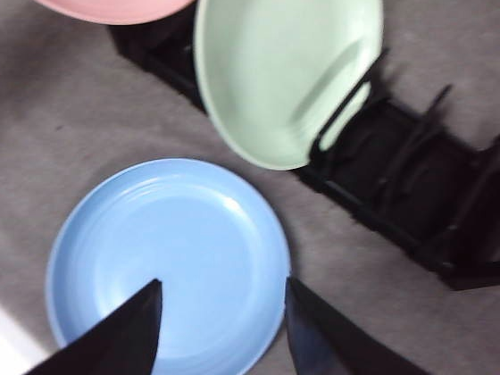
Q: To center the gripper on the black slotted rack seen at (x=411, y=179), go left or right?
A: right
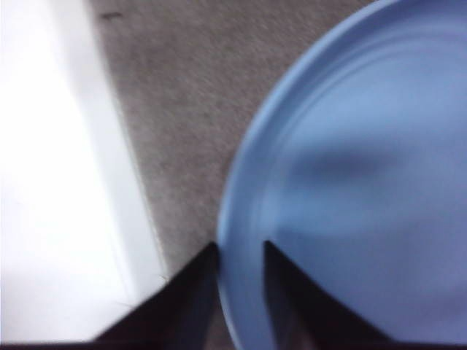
Q: To center the gripper on the blue plate seen at (x=351, y=182), go left or right?
A: right
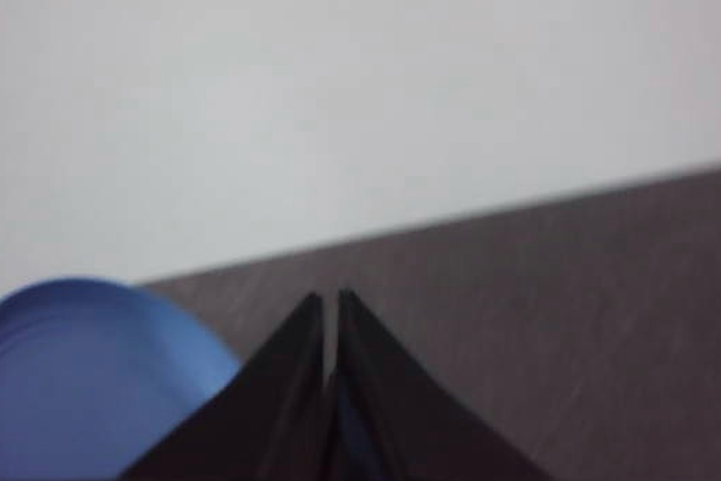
Q: To center the gripper on the blue plate seen at (x=67, y=386), go left or right?
A: left
